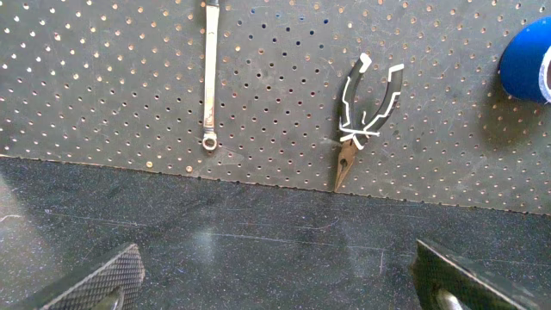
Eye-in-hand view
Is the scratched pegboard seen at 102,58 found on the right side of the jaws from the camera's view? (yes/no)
no
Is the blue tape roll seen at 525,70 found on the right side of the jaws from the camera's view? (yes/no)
yes
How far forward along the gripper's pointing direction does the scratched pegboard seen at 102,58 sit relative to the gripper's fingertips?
about 24.7 cm
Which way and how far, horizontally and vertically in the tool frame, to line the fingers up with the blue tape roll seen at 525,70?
24.7 cm right, then 2.6 cm up
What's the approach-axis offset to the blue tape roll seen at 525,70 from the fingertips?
about 23.9 cm
